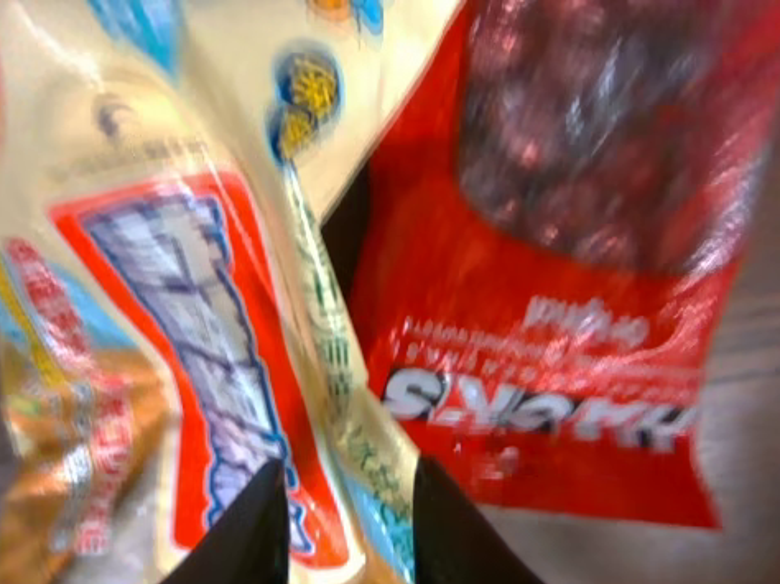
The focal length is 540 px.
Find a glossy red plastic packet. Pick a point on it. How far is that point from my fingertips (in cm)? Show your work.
Where the fingertips would meet: pixel (350, 486), depth ≈ 9.5 cm
Glossy red plastic packet: pixel (571, 153), depth ≈ 12.7 cm
Forward = object depth - fingertip depth = 12.7 - 9.5 = 3.2 cm
Right of the fingertips ≈ 5.2 cm
Down from the fingertips ≈ -6.8 cm
Total distance = sqrt(forward^2 + right^2 + down^2) = sqrt(3.2^2 + 5.2^2 + (-6.8)^2) = 9.1 cm
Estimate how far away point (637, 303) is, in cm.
13.0
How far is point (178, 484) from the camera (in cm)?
12.3
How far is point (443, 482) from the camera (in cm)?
8.2
